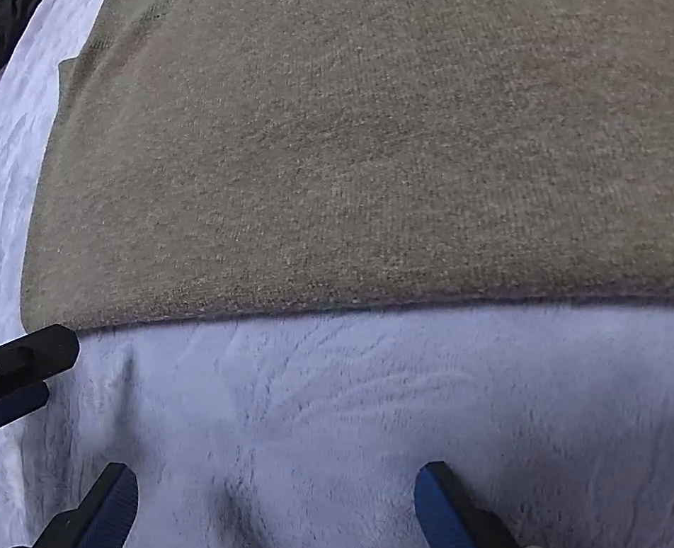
**Question:** In this picture, how far from the camera is point 289,208, in cm?
**Answer:** 14.4 cm

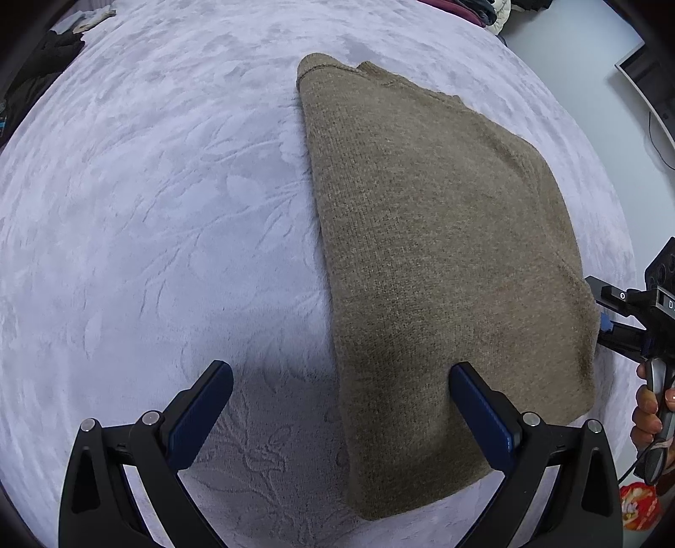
**Question:** In this picture, how far from the camera is point 256,189, in cm?
**Answer:** 13.9 cm

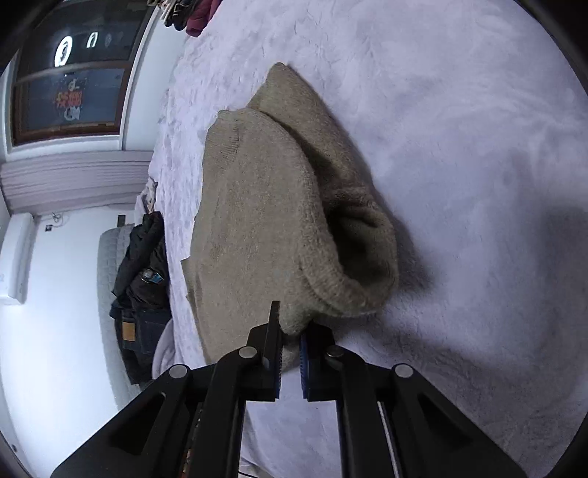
**Question:** In this picture, how far from the camera is point 428,366, in cm?
**Answer:** 8.9 cm

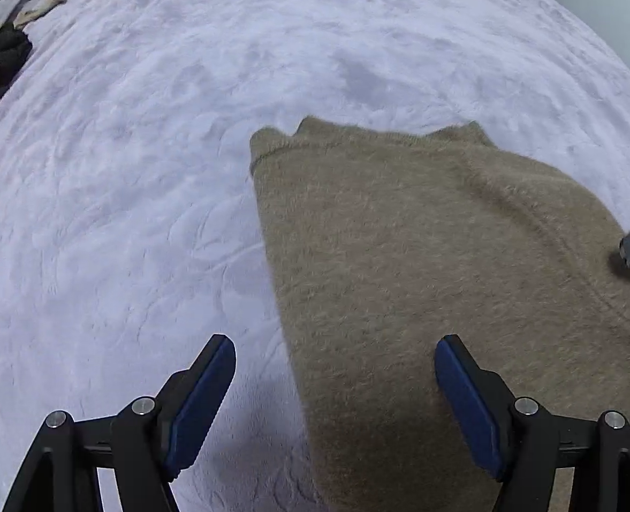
**Question:** In this picture, how far from the camera is point 197,164, in cm?
**Answer:** 21.8 cm

